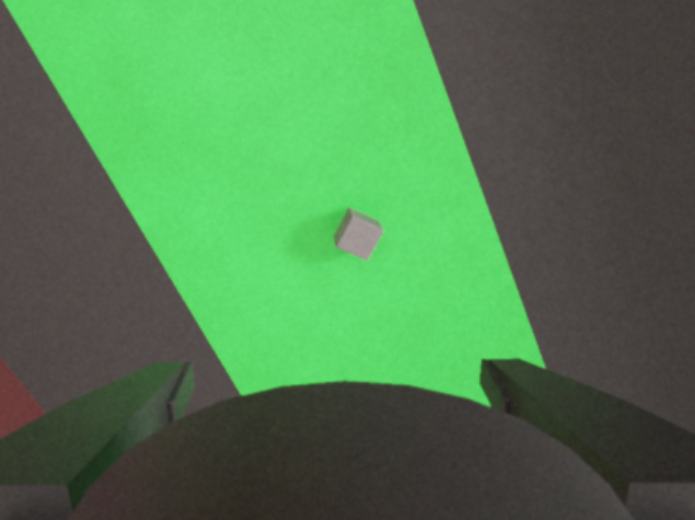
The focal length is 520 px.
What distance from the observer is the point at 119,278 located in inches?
14.69

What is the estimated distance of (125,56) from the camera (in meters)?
0.321

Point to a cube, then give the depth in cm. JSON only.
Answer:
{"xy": [358, 234], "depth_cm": 35.3}

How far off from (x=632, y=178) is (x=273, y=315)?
27.6 cm

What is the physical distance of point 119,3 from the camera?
1.018 ft

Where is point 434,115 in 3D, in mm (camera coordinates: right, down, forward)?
(58, -98, 354)

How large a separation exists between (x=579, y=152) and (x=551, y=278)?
94 mm

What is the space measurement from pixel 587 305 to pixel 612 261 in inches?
1.50

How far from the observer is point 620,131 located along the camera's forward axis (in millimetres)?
371

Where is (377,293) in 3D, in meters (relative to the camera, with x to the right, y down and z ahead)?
(0.022, 0.025, 0.397)

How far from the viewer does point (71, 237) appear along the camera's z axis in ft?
1.178

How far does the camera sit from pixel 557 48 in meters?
0.347

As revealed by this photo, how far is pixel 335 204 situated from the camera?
14.53 inches

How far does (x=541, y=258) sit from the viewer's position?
1.311ft
